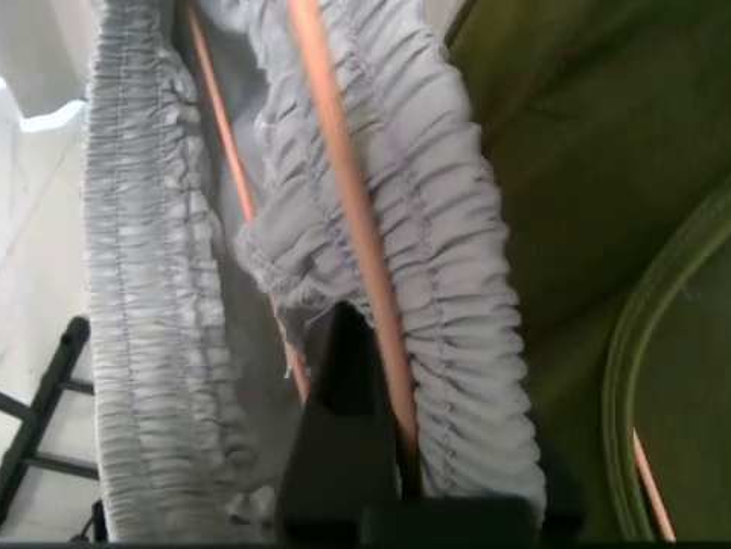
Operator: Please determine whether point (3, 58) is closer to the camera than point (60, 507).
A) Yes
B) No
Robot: B) No
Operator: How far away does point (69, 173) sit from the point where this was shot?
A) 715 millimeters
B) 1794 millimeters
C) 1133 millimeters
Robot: C) 1133 millimeters
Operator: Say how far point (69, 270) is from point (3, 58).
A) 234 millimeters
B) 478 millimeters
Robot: B) 478 millimeters
